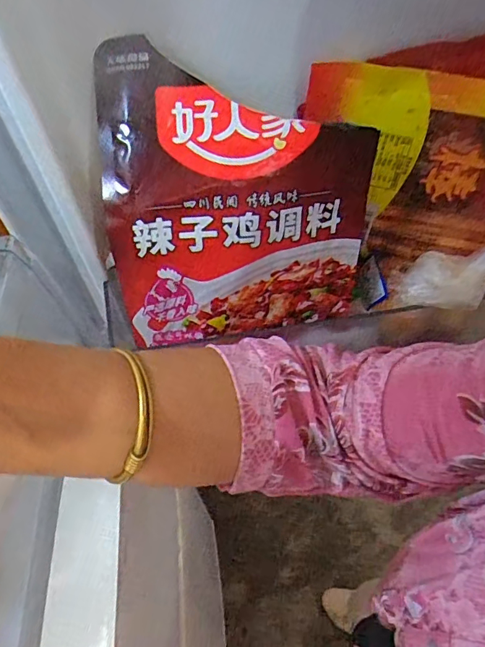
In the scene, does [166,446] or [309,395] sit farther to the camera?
[309,395]

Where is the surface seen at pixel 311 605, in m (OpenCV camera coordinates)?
(0.173, 0.707, 1.193)

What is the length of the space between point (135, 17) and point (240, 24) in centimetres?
11.5

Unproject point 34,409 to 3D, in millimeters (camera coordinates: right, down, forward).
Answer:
(-79, 33, 181)

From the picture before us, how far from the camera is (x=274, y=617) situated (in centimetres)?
117.9

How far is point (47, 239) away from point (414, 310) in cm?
26.4

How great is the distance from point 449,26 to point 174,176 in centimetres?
23.7

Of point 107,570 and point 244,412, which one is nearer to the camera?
point 244,412

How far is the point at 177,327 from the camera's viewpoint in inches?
12.89

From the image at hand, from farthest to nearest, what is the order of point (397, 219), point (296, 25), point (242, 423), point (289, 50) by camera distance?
point (397, 219) → point (289, 50) → point (296, 25) → point (242, 423)

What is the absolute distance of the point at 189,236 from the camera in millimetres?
288

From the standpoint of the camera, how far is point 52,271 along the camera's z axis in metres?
0.359

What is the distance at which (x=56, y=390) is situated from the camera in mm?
188

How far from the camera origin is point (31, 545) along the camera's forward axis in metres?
0.275

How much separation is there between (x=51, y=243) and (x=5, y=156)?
0.068 m

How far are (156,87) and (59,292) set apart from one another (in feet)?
0.588

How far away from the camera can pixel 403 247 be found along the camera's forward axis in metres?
0.360

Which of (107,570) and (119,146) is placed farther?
(107,570)

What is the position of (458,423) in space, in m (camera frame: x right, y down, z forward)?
(0.108, 0.050, 0.239)

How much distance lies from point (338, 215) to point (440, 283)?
83 mm

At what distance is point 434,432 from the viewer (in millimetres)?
245

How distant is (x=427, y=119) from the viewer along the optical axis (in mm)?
296

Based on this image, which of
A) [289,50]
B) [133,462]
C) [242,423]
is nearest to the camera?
[133,462]
